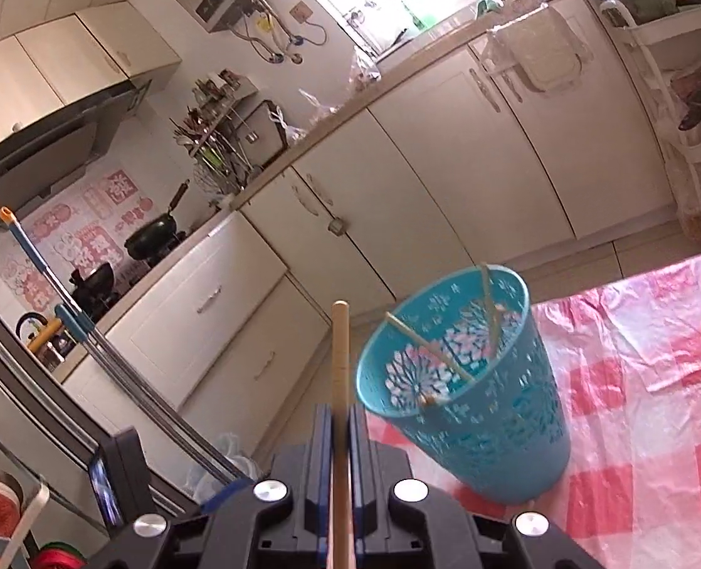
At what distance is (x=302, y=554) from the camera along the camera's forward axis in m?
0.061

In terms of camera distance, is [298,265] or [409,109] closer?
[409,109]

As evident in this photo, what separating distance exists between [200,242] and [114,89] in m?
0.870

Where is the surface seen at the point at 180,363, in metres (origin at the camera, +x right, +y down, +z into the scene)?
(-0.555, 0.249, 1.156)

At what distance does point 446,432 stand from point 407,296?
131.4 centimetres

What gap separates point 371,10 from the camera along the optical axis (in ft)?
4.506

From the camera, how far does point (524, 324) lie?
0.200 meters

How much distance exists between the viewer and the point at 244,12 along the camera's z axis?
145.7 centimetres

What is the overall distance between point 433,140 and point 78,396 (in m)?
1.310

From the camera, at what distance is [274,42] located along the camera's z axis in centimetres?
153.9

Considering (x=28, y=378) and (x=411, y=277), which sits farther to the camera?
(x=411, y=277)

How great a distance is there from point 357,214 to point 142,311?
803 mm

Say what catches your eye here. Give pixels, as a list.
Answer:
- single wooden chopstick (340, 354)

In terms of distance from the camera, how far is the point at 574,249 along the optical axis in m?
1.098

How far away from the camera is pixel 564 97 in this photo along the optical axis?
2.721ft

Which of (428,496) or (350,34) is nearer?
(428,496)

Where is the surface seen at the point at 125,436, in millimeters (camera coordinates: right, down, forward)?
(-144, 94, 201)

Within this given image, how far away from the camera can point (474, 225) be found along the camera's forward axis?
120.7 cm
